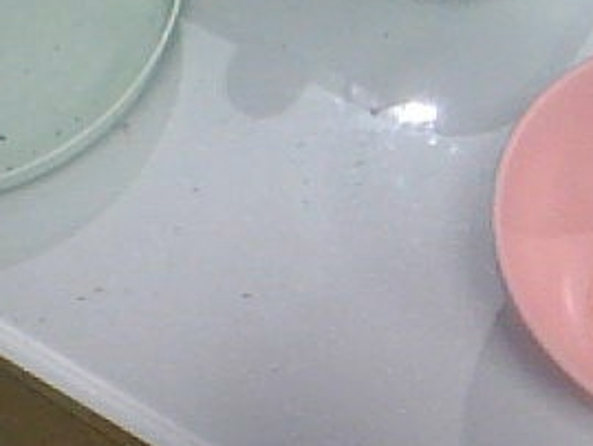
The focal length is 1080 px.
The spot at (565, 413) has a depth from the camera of 13.9 in.
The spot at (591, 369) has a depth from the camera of 13.7 in.
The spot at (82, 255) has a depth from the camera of 15.1 in.
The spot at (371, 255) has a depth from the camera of 15.0 in.
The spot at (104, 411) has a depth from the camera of 14.1 in.
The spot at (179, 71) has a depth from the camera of 16.4 in.
